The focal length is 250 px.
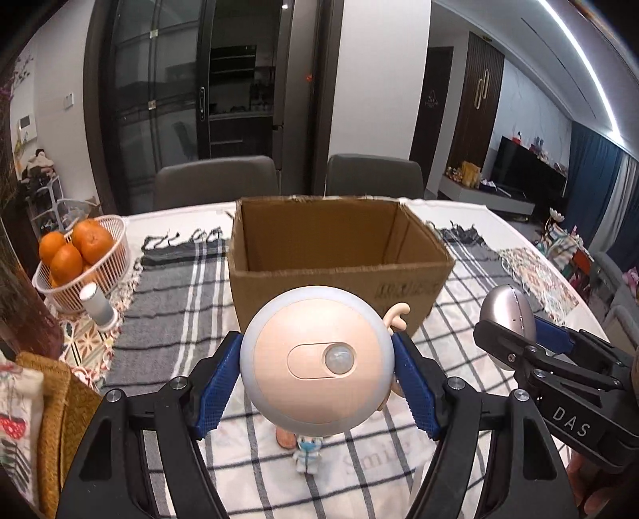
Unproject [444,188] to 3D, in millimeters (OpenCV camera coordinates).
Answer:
(1504, -979, 2504)

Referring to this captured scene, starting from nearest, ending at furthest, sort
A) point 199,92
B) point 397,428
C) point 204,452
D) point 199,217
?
point 204,452
point 397,428
point 199,217
point 199,92

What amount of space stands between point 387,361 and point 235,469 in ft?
0.729

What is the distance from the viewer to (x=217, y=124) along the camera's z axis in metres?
2.633

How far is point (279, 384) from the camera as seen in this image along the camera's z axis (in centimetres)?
9.2

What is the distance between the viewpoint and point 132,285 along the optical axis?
36.4 cm

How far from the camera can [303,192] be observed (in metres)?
1.768

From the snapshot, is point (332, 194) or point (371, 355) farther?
point (332, 194)

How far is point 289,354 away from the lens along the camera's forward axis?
9.5cm

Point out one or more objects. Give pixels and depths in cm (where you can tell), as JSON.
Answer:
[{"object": "round-headed doll lamp", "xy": [317, 359], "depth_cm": 9.4}, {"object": "egg", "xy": [507, 319], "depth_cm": 12.0}, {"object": "small white cylinder", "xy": [98, 307]}, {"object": "tiny figurine", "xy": [307, 455], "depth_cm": 19.5}]

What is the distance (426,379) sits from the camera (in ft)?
0.248

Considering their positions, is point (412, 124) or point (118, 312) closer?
point (118, 312)

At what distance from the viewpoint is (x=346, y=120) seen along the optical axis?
4.142 feet

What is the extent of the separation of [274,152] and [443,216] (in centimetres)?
128.8

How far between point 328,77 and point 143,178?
1330 mm

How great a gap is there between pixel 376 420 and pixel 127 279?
48.0 centimetres

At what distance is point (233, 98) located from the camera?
2.685 metres

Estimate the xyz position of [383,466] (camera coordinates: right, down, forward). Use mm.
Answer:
(73, 213, 198)
